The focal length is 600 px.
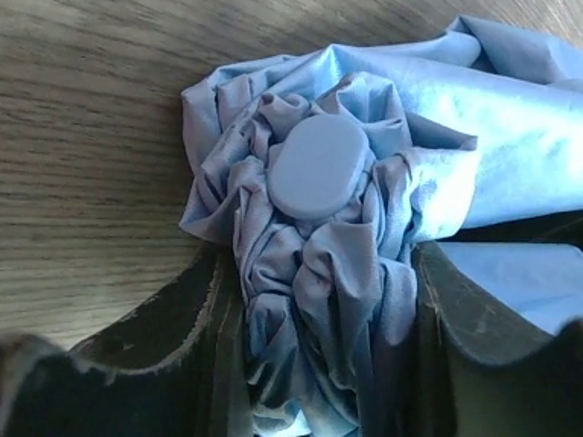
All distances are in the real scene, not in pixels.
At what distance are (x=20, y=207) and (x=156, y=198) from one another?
3.1cm

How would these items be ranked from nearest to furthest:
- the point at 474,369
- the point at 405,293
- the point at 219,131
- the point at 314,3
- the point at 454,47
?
1. the point at 474,369
2. the point at 405,293
3. the point at 219,131
4. the point at 314,3
5. the point at 454,47

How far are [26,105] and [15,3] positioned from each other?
0.02 meters

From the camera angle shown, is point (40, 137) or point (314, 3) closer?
point (40, 137)

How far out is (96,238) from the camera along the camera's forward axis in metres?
0.13

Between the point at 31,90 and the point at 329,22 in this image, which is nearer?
the point at 31,90

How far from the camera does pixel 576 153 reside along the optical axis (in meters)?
0.16

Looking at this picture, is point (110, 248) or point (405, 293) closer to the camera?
point (405, 293)

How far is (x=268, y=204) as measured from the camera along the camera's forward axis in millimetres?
118

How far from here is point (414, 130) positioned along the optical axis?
0.14 meters

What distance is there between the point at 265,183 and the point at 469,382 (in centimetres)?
6.5

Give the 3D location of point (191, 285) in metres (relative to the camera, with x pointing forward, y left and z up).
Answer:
(0.106, 0.017, -0.011)

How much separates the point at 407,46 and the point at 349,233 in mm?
80

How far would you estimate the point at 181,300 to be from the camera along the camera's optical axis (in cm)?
9.8

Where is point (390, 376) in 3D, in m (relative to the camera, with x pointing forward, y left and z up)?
(0.109, -0.018, -0.028)

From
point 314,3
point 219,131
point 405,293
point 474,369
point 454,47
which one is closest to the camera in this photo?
point 474,369

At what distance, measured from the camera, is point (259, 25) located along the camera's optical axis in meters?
0.14

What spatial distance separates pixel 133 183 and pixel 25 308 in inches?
1.29

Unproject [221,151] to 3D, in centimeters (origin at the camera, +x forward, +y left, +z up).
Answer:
(12.3, 1.4, 1.4)

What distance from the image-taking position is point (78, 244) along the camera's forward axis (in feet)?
0.42

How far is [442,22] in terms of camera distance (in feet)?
0.67

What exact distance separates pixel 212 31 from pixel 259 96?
1.9 centimetres

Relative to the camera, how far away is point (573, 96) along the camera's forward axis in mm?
162
